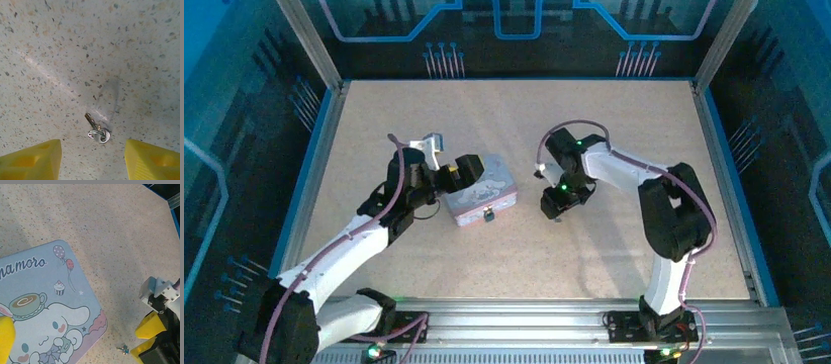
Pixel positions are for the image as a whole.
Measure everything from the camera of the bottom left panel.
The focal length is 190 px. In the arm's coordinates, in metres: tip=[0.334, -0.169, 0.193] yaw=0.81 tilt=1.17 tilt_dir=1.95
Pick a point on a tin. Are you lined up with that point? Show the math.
Tin: at (21, 302)
Spot straight below the gripper: (19, 341)
Gap right in the image ≈ -0.007 m
Gap up in the image ≈ 0.033 m
Image right, in the arm's axes = (cos(yaw), sin(yaw)) = (cos(0.81), sin(0.81)) = (0.689, 0.724)
Image up, in the arm's axes = (-sin(yaw), cos(yaw)) = (-0.724, 0.689)
Move = gap right × image right + gap up × image up = -0.007 × (0.689, 0.724) + 0.033 × (-0.724, 0.689) = (-0.029, 0.018) m
Goal = tip + move = (0.334, -0.169) + (-0.029, 0.018) = (0.305, -0.151) m
Length of the move = √((-0.029)² + 0.018²) = 0.034 m
Lined up (within 0.02 m)? 0.034 ≥ 0.02, so no
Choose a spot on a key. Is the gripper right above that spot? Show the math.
Key: at (123, 349)
Spot straight below the gripper: (19, 341)
Gap right in the image ≈ 0.221 m
Gap up in the image ≈ 0.007 m (measured parallel to the ground, though from here the point appears below the landing spot)
Image right, in the arm's axes = (cos(yaw), sin(yaw)) = (cos(0.81), sin(0.81)) = (0.689, 0.724)
Image up, in the arm's axes = (-sin(yaw), cos(yaw)) = (-0.724, 0.689)
Move = gap right × image right + gap up × image up = 0.221 × (0.689, 0.724) + 0.007 × (-0.724, 0.689) = (0.147, 0.165) m
Goal = tip + move = (0.334, -0.169) + (0.147, 0.165) = (0.481, -0.004) m
Length of the move = √(0.147² + 0.165²) = 0.221 m
Lined up (within 0.02 m)? 0.221 ≥ 0.02, so no
